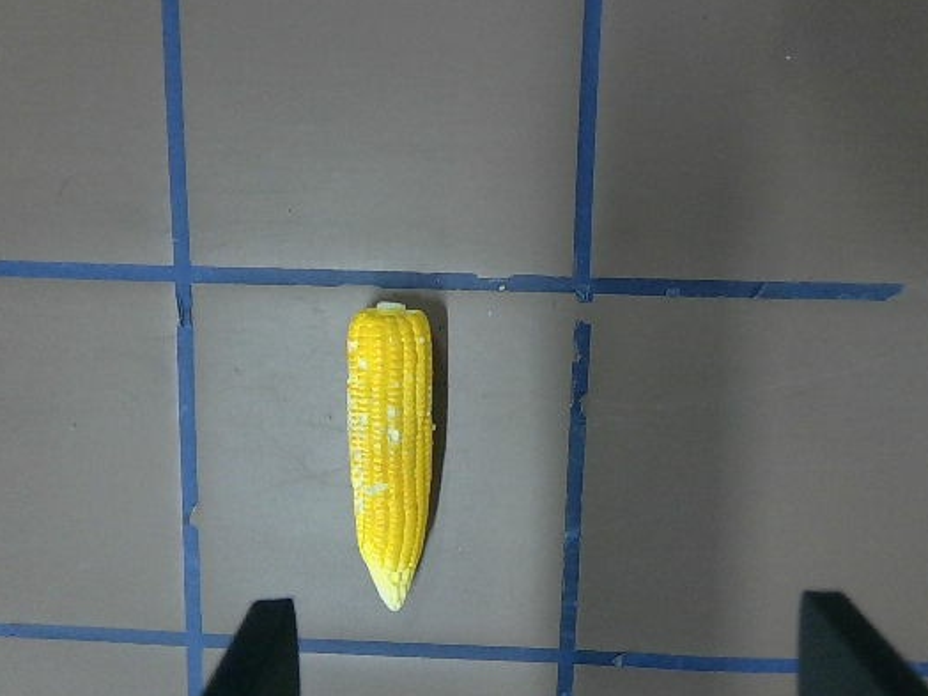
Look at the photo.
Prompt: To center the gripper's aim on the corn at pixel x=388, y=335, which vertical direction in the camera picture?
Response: up

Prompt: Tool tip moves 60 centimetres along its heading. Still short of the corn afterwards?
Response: no

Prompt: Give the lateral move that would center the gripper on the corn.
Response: left: 6.3 centimetres

